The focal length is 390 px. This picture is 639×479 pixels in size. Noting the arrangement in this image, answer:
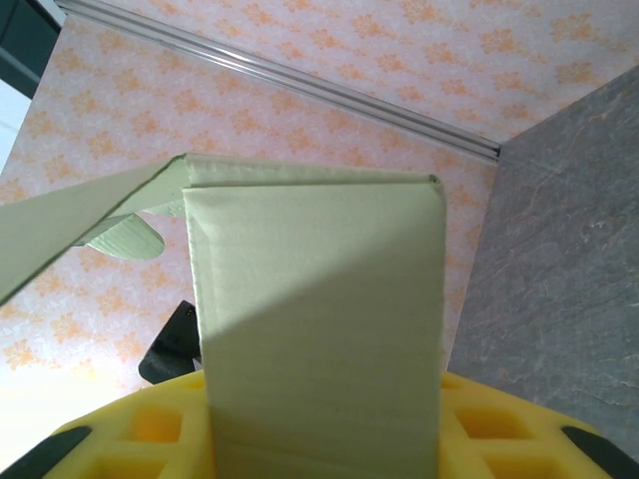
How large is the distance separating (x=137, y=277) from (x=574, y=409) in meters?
0.732

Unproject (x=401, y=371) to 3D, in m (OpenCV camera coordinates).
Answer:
(0.012, 0.021, 0.061)

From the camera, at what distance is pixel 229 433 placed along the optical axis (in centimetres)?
6.8

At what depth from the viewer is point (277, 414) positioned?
2.61 inches

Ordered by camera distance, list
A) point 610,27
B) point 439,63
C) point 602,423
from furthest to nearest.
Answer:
point 439,63
point 610,27
point 602,423

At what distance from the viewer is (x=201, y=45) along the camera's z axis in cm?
80.0

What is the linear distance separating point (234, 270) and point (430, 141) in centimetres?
85.6

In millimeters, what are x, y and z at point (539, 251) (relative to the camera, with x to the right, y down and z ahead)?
(320, 23, 574)

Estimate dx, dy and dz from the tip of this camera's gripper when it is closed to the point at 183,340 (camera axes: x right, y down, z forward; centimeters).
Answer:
(-11.1, 4.7, 21.4)

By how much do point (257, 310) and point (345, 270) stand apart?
0.016m

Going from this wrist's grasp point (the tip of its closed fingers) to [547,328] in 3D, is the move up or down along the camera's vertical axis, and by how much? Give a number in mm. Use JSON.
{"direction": "down", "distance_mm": 86}

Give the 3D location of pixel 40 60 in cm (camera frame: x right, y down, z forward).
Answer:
(-204.8, -127.3, 279.8)

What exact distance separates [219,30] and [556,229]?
0.690 m

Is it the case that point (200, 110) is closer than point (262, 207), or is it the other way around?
point (262, 207)

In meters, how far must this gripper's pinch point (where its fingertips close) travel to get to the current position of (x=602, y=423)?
0.439

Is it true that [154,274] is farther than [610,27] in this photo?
Yes

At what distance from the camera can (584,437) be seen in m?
0.060

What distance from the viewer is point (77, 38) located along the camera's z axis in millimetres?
799

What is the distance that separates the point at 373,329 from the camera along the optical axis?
0.061 m

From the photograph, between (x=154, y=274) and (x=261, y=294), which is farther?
(x=154, y=274)

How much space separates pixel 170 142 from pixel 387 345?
837mm

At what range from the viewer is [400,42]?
626 millimetres

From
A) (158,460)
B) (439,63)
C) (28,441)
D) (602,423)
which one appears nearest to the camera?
(158,460)

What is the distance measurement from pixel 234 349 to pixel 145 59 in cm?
91.2

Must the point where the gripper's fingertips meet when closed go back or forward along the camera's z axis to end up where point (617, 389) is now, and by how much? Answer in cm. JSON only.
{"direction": "forward", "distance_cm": 29.4}

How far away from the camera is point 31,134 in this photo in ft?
2.558

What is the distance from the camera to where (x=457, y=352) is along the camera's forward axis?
713 mm
